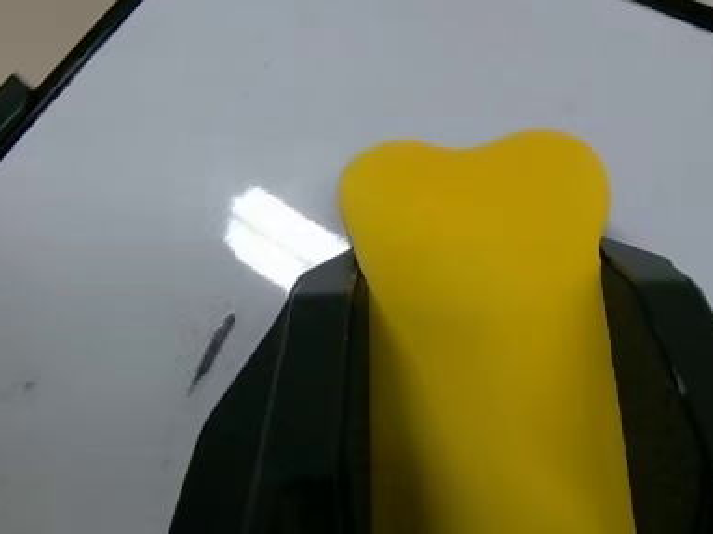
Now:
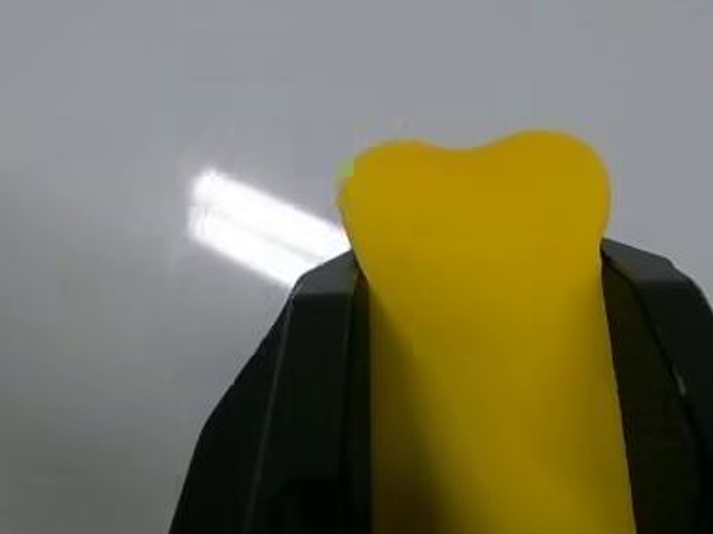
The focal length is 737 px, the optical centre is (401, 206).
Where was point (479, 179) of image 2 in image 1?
moved
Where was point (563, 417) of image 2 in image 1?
moved
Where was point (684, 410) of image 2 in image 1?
on the gripper
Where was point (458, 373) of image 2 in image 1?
moved
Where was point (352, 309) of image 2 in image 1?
on the gripper
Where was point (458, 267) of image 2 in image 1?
moved
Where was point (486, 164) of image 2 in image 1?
moved
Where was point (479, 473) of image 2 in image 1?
moved
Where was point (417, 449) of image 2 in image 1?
moved
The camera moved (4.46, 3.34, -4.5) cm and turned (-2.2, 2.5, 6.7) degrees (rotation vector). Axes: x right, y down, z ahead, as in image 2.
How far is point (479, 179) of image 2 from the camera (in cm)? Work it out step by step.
In image 1: it moved, so can't triangulate
Depth ≈ 9.3 cm
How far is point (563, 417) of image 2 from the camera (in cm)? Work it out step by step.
In image 1: it moved, so can't triangulate
Depth ≈ 8.2 cm
